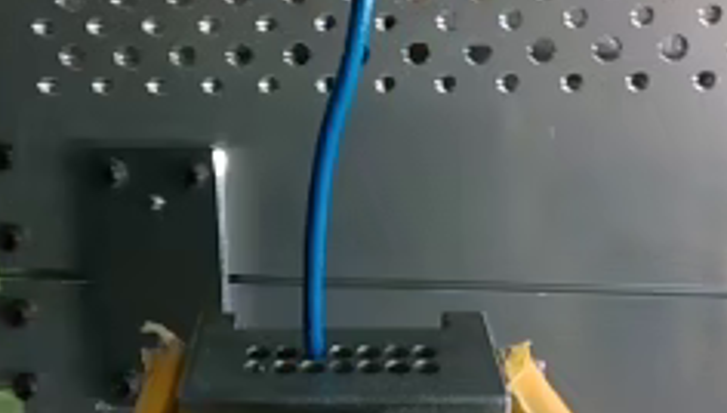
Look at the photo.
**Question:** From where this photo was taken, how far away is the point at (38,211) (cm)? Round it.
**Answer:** 34 cm

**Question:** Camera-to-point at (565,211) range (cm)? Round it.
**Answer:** 31 cm

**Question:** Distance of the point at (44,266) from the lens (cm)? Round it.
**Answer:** 34 cm

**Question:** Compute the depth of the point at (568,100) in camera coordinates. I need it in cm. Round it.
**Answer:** 31 cm

